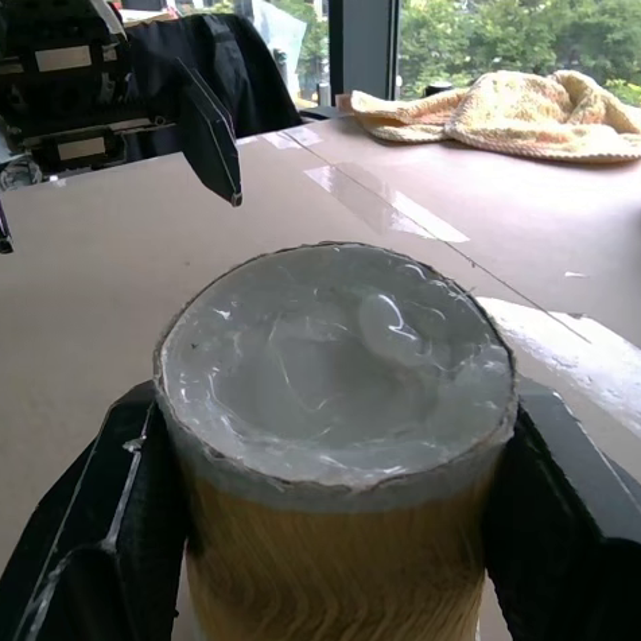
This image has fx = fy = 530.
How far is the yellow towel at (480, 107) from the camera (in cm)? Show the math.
True size ≈ 30.1 cm
Edge pixels: (352, 97), (634, 121)
Size in pixels = sqrt((634 - 352)^2 + (121 - 97)^2) = 283 px
Distance = focal length * true size / size in pixels = 530 * 30.1 / 283 = 56.4 cm
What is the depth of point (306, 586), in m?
0.067
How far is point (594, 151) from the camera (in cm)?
48.7
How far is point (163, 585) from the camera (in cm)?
6.9
